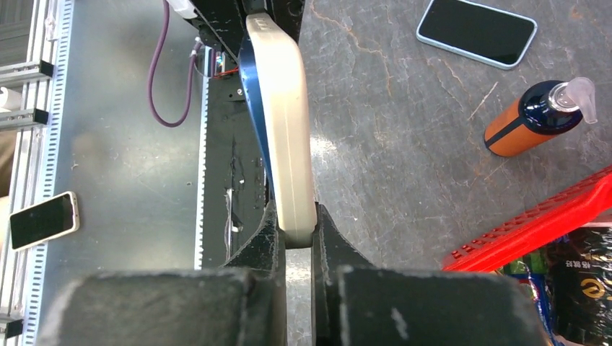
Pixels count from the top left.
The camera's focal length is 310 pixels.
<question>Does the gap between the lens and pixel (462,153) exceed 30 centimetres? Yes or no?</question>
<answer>yes</answer>
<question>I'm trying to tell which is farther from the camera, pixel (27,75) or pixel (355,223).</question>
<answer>pixel (27,75)</answer>
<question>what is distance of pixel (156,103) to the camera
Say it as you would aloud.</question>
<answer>sixty centimetres</answer>
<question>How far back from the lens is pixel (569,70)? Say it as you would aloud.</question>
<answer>forty-three centimetres</answer>
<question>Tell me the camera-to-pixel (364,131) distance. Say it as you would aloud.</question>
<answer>forty-nine centimetres</answer>
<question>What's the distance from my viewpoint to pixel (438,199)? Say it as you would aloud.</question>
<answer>forty-five centimetres</answer>
